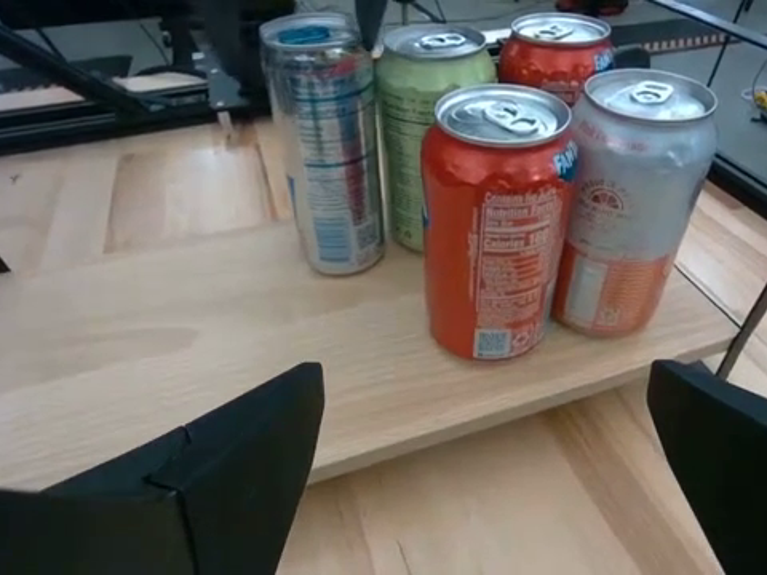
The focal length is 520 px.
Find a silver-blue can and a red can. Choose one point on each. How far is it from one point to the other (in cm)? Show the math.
Silver-blue can: pixel (317, 63), depth: about 23.9 cm
Red can: pixel (499, 146), depth: about 19.5 cm
Difference in the image plane: about 9.4 cm
Depth difference = 23.9 - 19.5 = 4.4 cm
Total distance = sqrt(difference in the image plane^2 + depth difference^2) = sqrt(9.4^2 + 4.4^2) = 10.4 cm
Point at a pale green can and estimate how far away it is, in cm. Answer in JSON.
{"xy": [435, 61], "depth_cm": 25.8}
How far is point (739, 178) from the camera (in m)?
0.460
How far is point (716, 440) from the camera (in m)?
0.084
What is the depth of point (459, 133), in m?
0.200
